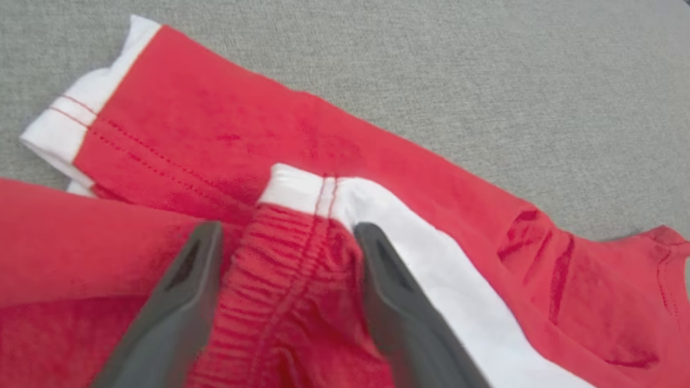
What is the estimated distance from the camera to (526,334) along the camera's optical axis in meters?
0.151

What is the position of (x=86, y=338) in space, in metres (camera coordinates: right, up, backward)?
(-0.065, -0.037, -0.096)

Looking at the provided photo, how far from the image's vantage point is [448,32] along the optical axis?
23.2 cm

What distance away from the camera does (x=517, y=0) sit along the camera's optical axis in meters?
0.277

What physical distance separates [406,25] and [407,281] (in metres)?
0.171

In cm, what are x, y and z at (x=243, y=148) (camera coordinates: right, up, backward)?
(-3.5, 1.6, -13.8)

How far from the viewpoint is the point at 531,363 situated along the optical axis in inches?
5.95

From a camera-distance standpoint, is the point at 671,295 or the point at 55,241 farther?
the point at 671,295

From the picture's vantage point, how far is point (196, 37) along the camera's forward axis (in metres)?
0.165

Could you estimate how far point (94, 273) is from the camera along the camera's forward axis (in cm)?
9.3

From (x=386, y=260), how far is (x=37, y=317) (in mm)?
88

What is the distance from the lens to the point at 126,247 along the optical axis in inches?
3.86

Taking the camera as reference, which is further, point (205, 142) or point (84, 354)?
point (205, 142)

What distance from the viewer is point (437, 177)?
0.161 m

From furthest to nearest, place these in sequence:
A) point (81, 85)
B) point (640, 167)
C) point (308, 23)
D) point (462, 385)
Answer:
point (640, 167) > point (308, 23) > point (81, 85) > point (462, 385)

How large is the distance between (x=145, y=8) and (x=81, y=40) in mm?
30

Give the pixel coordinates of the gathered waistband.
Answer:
(276, 301)

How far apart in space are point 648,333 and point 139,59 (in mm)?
231
